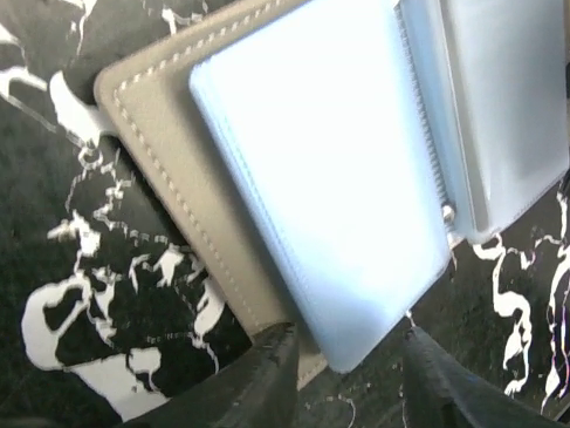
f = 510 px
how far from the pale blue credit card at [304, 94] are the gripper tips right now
6.8 cm
